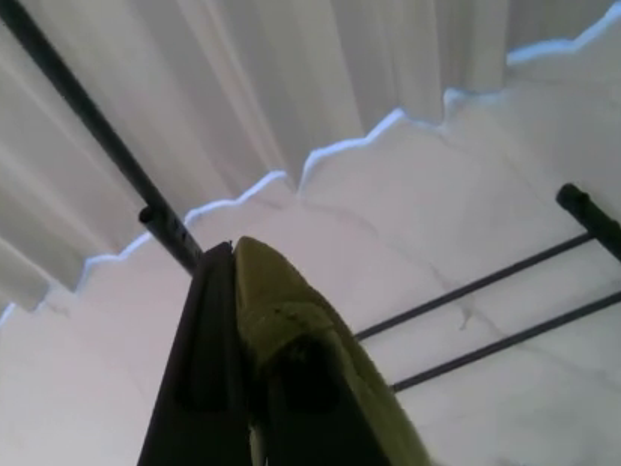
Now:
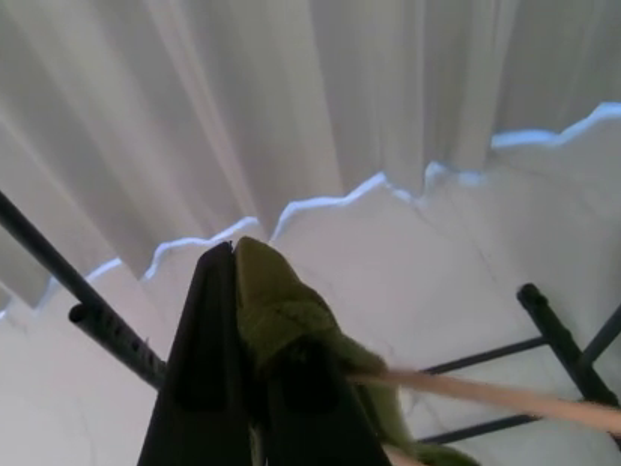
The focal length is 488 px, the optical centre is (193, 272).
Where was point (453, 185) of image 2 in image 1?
[473, 107]
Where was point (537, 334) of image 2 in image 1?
[583, 231]
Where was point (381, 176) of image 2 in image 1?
[398, 111]
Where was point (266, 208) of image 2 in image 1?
[292, 158]
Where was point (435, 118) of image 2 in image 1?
[447, 39]
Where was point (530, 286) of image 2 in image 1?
[568, 186]
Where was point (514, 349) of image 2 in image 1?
[562, 248]
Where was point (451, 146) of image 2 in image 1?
[466, 71]
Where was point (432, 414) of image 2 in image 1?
[488, 323]
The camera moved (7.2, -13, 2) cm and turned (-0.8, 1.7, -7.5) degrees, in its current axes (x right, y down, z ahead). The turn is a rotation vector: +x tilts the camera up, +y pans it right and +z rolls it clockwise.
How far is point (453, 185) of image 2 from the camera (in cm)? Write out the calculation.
In image 1: (473, 107)
Lens distortion: small
Corrected for the turn = (473, 107) rotated by (0.8, -1.7, 7.5) degrees = (474, 139)
Shift in y = 139 - 185 = -46 px
Pixels from centre = 139 - 272 = -133 px
Depth = (focal length · move down - pixels from centre · move ahead) / shift = (488 · (-13) - (-133) · 2) / (-46) = (-6344 - (-266)) / (-46) = -6078 / (-46) = 132.1 cm
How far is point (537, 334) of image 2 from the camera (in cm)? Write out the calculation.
In image 1: (583, 231)
Lens distortion: small
Corrected for the turn = (583, 231) rotated by (0.8, -1.7, 7.5) degrees = (562, 274)
Shift in y = 274 - 334 = -60 px
Pixels from centre = 274 - 272 = 2 px
Depth = (focal length · move down - pixels from centre · move ahead) / shift = (488 · (-13) - 2 · 2) / (-60) = (-6344 - 4) / (-60) = -6348 / (-60) = 105.8 cm
